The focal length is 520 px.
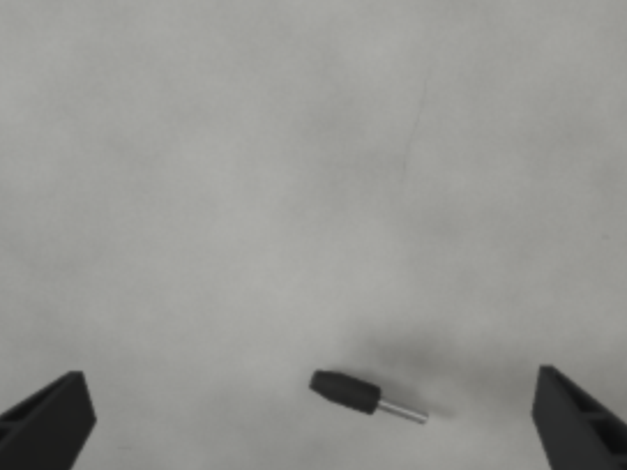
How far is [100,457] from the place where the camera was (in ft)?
0.561

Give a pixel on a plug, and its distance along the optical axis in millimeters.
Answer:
(360, 395), 148 millimeters

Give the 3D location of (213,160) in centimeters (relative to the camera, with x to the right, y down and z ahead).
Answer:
(-2.4, -1.8, 13.3)

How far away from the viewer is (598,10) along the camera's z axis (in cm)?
11.5

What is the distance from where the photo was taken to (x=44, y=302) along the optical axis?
15.1cm

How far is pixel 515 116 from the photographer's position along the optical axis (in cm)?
12.4

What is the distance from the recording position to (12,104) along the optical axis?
13.1 centimetres

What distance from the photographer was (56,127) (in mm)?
132

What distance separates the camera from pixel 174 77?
0.126 meters

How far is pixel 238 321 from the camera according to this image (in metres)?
0.150
